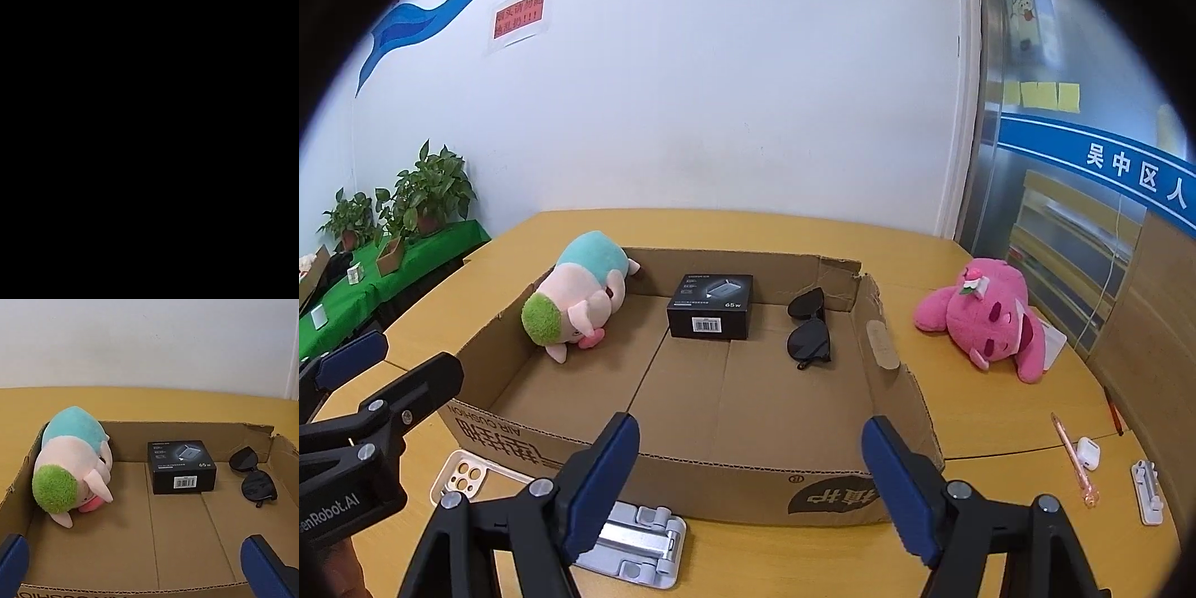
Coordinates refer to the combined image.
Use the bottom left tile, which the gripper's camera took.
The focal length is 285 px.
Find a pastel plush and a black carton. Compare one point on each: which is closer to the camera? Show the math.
Pastel plush: pixel (72, 468), depth: about 33.7 cm
Black carton: pixel (181, 467), depth: about 43.4 cm
Compare the depths: 33.7 < 43.4
Closer to the camera: pastel plush
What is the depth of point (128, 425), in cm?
50.1
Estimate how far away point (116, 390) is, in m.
0.946
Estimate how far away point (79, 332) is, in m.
0.889
